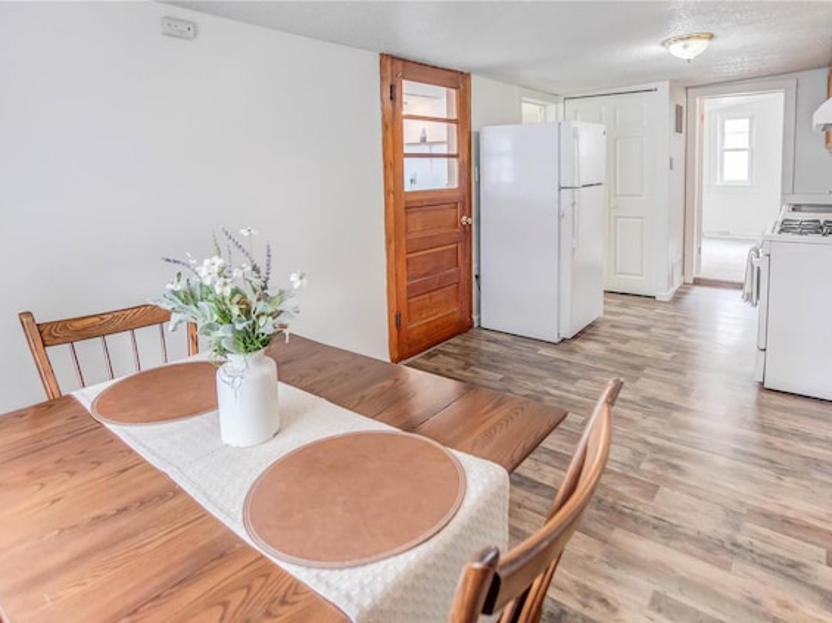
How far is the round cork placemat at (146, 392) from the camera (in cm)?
152.1
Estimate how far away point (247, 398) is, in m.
1.239
